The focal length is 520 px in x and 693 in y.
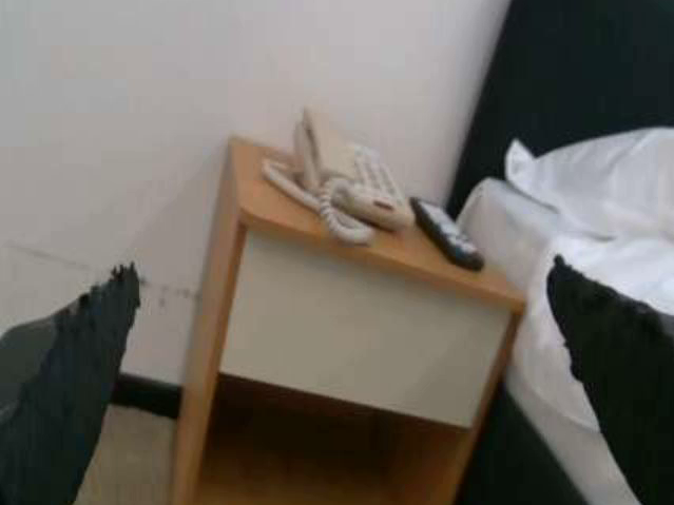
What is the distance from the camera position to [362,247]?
0.563m

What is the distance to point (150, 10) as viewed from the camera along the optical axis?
745mm

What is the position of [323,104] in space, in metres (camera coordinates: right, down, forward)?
(-0.024, -0.177, 0.838)

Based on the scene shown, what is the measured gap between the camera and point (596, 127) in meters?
0.848

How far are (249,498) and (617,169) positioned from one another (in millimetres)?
645

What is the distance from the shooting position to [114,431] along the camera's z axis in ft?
2.903

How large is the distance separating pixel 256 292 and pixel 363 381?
15.5 cm

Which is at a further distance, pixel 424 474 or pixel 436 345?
pixel 424 474

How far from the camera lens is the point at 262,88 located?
810mm

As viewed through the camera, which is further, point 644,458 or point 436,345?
point 436,345

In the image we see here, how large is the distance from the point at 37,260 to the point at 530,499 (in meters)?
0.789

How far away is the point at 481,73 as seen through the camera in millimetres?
879

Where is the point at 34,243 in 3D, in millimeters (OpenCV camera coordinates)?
(-495, -12, 809)

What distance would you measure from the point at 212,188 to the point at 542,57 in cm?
54.8

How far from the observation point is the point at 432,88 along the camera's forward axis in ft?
2.853

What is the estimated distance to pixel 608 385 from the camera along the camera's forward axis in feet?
0.336

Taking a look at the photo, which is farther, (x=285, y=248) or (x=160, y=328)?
(x=160, y=328)

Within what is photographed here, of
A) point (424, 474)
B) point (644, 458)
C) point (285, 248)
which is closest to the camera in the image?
point (644, 458)

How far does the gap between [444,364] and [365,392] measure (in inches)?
3.86

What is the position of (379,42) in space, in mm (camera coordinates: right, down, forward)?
(65, -246, 828)

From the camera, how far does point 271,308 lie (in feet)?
1.851

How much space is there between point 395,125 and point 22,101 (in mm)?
580

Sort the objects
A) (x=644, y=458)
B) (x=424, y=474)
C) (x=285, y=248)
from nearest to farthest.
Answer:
(x=644, y=458) → (x=285, y=248) → (x=424, y=474)
